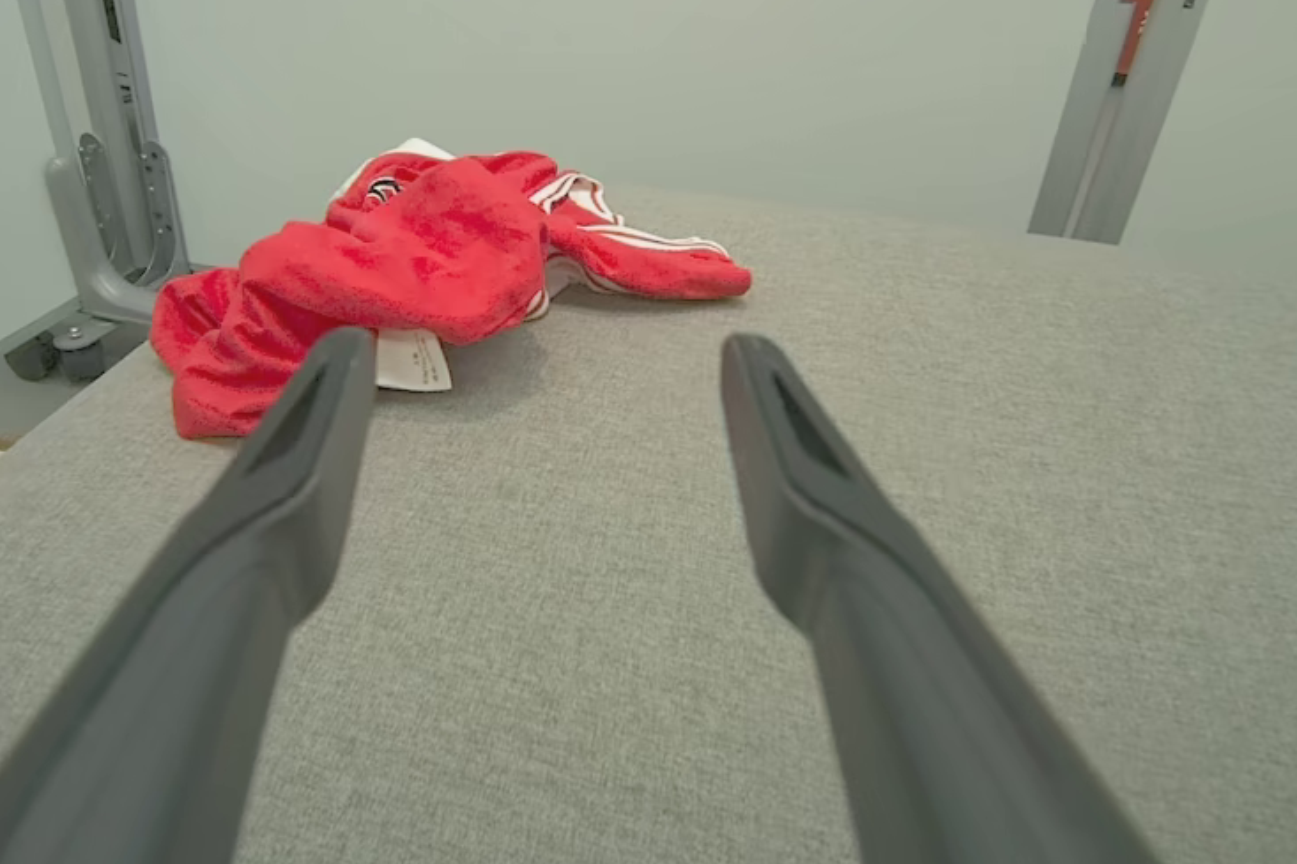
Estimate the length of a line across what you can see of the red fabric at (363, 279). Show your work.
Real size ~ 24.8 cm
Endpoints: (151, 340), (611, 210)
Size in the image = sqrt((611 - 151)**2 + (340 - 210)**2) = 478 px
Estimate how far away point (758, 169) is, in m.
0.848
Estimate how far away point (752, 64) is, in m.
0.807
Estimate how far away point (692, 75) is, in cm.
82.8
